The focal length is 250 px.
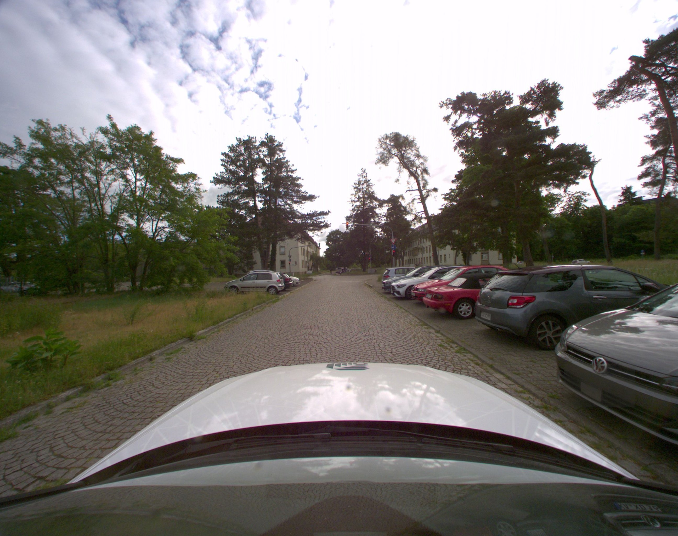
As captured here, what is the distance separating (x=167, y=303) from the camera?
1197 cm

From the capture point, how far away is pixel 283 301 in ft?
43.4

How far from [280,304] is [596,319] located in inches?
420

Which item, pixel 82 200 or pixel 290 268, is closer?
pixel 82 200

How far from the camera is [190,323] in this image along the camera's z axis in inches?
286

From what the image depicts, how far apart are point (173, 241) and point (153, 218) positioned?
1.80m

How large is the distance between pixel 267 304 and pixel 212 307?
9.07 feet

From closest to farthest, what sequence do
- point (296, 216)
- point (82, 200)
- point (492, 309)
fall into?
1. point (492, 309)
2. point (82, 200)
3. point (296, 216)

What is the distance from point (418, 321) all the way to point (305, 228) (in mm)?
28445

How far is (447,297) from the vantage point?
726 centimetres

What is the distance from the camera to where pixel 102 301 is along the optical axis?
1182 centimetres

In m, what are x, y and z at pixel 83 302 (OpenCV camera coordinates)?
(-11.71, 1.59, 11.42)

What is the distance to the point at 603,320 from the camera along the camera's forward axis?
2.76 m

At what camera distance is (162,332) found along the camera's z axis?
633 centimetres

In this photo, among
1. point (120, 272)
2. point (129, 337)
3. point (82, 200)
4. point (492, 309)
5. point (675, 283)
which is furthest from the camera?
point (82, 200)

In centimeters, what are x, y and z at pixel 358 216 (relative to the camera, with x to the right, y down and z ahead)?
(349, -1178, 6065)

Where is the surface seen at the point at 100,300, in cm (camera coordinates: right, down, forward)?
(-1160, 158, 1208)

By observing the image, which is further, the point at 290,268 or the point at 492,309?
the point at 290,268

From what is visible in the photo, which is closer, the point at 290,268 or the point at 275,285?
the point at 275,285

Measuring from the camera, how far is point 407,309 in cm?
914

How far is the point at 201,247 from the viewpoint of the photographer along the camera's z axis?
18.2m

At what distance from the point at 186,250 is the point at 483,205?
19.4 meters

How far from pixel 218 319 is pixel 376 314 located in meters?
5.04
